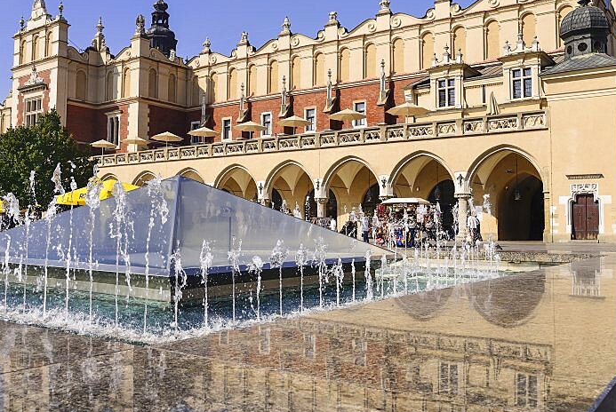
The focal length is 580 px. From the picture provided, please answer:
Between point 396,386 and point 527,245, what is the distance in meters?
19.3

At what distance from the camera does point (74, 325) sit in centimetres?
484

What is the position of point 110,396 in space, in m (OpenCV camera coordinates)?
(-0.78, 0.75, 2.25)

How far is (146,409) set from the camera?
2.08 meters

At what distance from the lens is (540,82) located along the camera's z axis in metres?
25.4

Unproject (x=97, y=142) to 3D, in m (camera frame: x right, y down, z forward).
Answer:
(-13.71, -4.13, 36.66)

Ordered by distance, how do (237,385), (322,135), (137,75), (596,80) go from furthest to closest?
(137,75)
(322,135)
(596,80)
(237,385)

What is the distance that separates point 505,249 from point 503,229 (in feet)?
35.0

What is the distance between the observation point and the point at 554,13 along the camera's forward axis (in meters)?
27.6

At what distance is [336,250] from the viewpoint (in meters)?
10.3

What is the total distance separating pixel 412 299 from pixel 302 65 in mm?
31057

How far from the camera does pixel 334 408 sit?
2.16 m

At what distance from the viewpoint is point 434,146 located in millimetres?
23979

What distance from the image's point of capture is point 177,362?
9.14ft

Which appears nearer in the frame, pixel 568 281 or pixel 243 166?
pixel 568 281

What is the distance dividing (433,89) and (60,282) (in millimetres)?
23249

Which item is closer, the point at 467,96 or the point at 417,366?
the point at 417,366

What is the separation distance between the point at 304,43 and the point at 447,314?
106 ft

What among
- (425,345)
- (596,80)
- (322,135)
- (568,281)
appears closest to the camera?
(425,345)

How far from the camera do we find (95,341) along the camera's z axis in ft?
11.2

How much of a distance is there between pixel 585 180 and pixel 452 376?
21.1 meters

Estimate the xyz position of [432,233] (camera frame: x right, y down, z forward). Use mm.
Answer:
(5072, 1138, 24002)

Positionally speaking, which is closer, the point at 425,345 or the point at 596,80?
the point at 425,345
